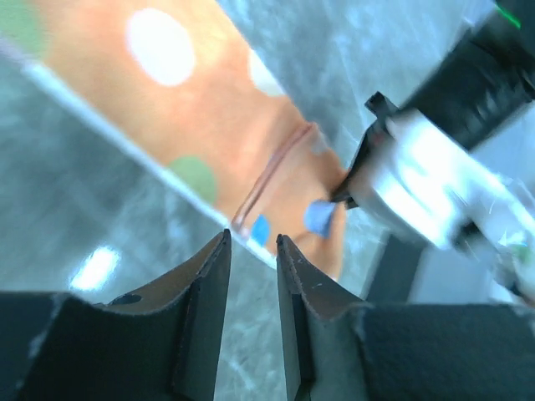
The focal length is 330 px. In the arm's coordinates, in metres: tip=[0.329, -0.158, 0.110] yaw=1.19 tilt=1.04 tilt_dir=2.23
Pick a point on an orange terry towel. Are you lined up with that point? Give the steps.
Orange terry towel: pixel (168, 68)
Spot straight below the gripper: (162, 222)
Gap right in the picture ≈ 0.002 m
Gap up in the picture ≈ 0.104 m
Picture right, in the arm's axes = (cos(yaw), sin(yaw)) = (cos(1.19), sin(1.19)) = (0.372, 0.928)
Picture up, in the arm's axes = (-sin(yaw), cos(yaw)) = (-0.928, 0.372)
Move = gap right × picture right + gap up × picture up = 0.002 × (0.372, 0.928) + 0.104 × (-0.928, 0.372) = (-0.096, 0.041) m
New position = tip + move = (0.329, -0.158) + (-0.096, 0.041) = (0.233, -0.117) m
Length of the move = √((-0.096)² + 0.041²) = 0.104 m
Lined up (within 0.02 m)? 0.104 ≥ 0.02, so no
